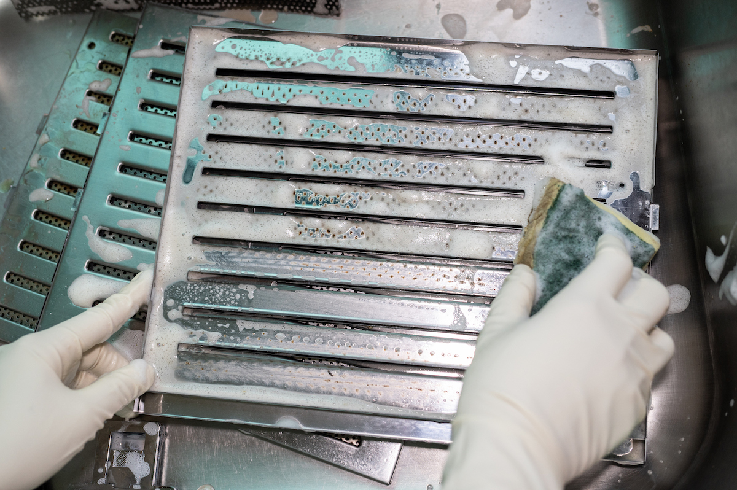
<question>What's the grasp width for the green sponge at (573, 237)? Give it in cm. Answer in JSON.</question>
<answer>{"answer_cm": 6.8}</answer>
